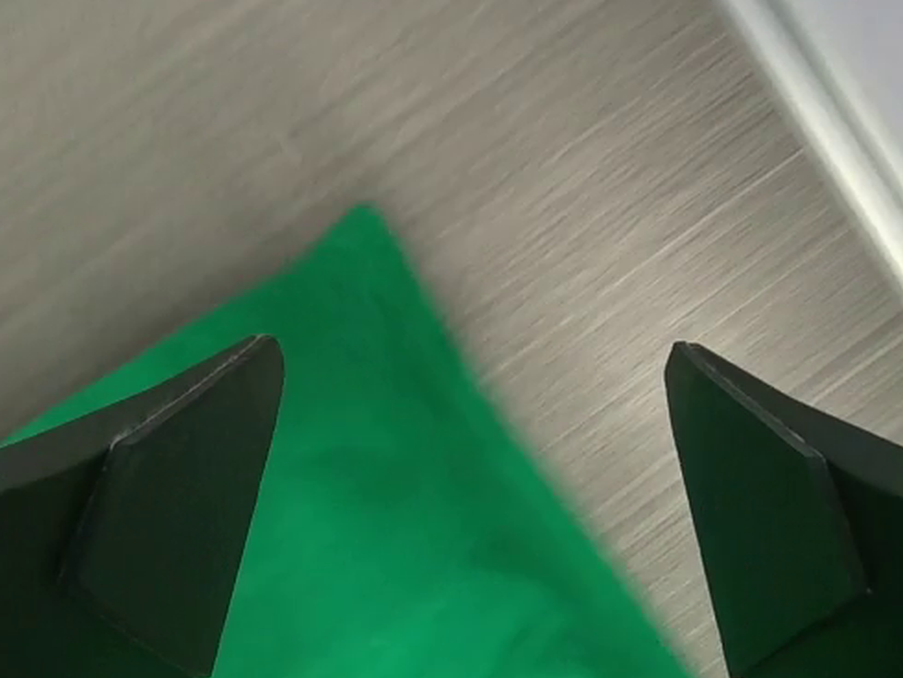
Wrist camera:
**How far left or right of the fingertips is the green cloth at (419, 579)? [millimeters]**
Just about 23 mm to the left.

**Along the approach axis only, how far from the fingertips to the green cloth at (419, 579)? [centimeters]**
The green cloth at (419, 579): 1.0 cm.

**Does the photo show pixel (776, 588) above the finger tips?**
No.

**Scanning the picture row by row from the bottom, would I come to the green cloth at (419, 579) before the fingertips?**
Yes.

